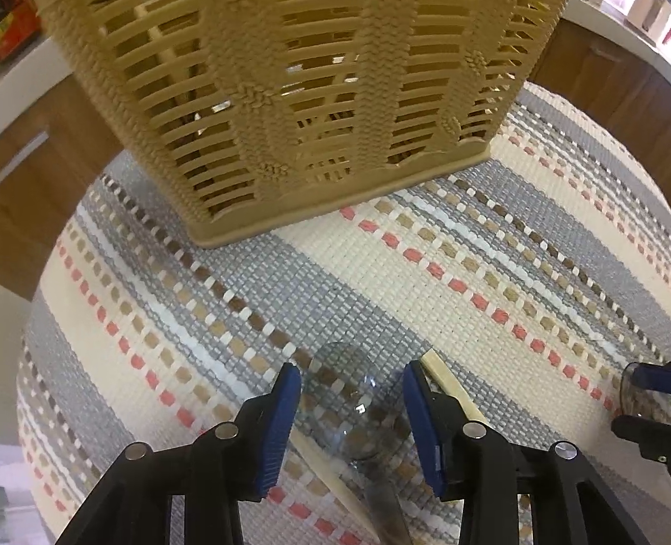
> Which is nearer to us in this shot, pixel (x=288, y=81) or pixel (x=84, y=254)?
Pixel (x=288, y=81)
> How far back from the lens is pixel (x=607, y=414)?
0.110 meters
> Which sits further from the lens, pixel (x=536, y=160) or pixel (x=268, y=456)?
Pixel (x=536, y=160)
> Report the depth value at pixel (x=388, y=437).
0.115 meters
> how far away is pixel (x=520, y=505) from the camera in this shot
0.098 meters
